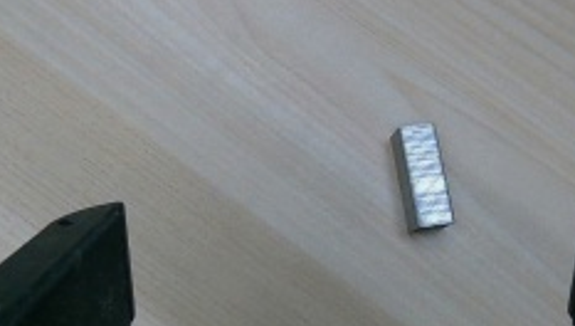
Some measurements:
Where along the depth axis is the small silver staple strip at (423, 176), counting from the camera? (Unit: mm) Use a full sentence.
The camera sees the small silver staple strip at (423, 176) at a depth of 173 millimetres.
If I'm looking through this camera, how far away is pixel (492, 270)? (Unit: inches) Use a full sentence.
The distance between the lens and pixel (492, 270) is 6.9 inches.
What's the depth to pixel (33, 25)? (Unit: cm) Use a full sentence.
The z-distance from the camera to pixel (33, 25) is 18.9 centimetres.
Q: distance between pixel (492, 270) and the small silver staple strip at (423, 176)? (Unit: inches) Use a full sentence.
The vector from pixel (492, 270) to the small silver staple strip at (423, 176) has a length of 1.6 inches.
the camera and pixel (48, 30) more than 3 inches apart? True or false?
true
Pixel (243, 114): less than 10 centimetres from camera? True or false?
false
